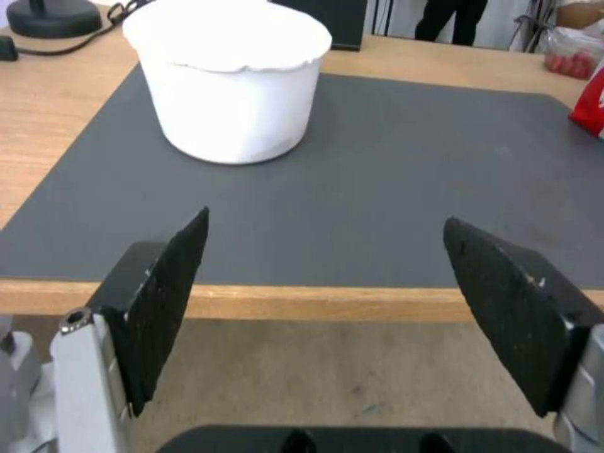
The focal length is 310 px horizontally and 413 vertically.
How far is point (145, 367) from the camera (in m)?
0.084
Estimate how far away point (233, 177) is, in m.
0.328
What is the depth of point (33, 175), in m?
0.302
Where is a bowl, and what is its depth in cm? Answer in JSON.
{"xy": [229, 82], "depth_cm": 28.1}
